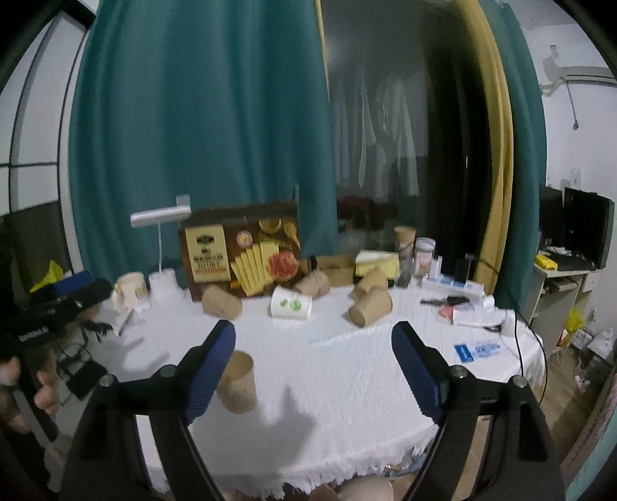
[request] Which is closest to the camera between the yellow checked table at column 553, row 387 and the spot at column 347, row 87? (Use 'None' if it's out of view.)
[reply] None
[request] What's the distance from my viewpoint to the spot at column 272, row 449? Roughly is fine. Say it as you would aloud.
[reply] twenty-three centimetres
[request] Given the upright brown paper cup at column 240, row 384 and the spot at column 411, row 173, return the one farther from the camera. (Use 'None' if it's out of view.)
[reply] the spot at column 411, row 173
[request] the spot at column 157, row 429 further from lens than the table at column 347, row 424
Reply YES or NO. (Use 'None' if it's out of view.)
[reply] NO
